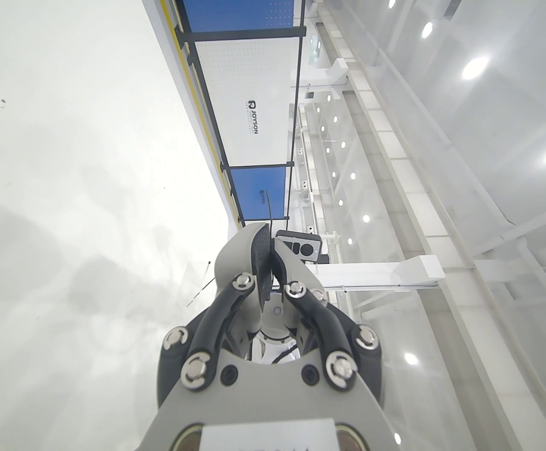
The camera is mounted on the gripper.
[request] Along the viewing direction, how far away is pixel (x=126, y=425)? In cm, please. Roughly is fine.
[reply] Close to 23 cm.
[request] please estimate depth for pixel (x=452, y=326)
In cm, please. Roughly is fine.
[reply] About 284 cm.
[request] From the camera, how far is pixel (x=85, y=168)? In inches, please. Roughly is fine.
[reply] Maybe 8 in.
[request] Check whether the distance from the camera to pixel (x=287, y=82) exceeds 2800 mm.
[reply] No.
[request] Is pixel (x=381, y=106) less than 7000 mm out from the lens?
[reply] Yes.
